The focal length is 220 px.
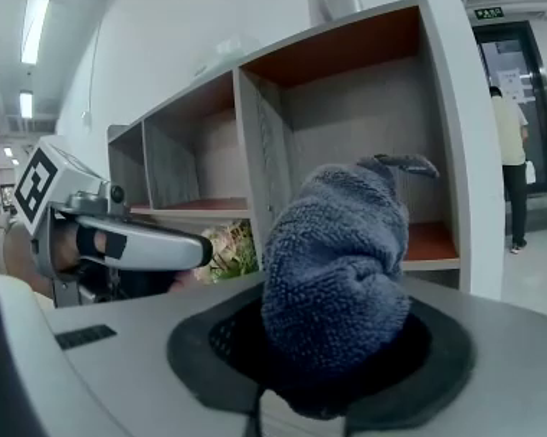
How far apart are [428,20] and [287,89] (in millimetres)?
277

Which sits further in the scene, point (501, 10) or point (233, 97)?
point (501, 10)

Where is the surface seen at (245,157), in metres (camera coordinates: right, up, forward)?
(-0.040, 0.080, 0.288)

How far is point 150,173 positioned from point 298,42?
41.9 cm

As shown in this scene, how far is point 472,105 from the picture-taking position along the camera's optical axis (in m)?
0.198

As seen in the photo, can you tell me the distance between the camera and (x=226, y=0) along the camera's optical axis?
1.245 feet

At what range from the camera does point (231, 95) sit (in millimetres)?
368

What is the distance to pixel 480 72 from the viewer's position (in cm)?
17.3

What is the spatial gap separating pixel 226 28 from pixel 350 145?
41.9cm

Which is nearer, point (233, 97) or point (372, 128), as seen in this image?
point (372, 128)

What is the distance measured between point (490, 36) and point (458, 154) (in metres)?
3.440

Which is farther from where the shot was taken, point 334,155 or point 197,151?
point 197,151

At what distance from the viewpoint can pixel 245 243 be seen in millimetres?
392

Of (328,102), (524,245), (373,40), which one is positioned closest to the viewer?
(373,40)

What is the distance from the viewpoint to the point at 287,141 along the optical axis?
1.205 feet

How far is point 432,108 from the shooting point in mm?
211

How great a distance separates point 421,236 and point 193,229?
0.542 m

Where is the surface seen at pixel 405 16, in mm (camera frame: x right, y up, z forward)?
(128, 206, 132)

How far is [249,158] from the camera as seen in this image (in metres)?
0.293

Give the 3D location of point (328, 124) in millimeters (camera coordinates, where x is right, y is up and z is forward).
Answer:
(90, 158, 334)

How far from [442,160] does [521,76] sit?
327.2cm

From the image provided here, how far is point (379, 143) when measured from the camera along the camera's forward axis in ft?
0.958

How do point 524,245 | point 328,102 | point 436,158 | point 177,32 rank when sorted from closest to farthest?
point 436,158 < point 328,102 < point 177,32 < point 524,245
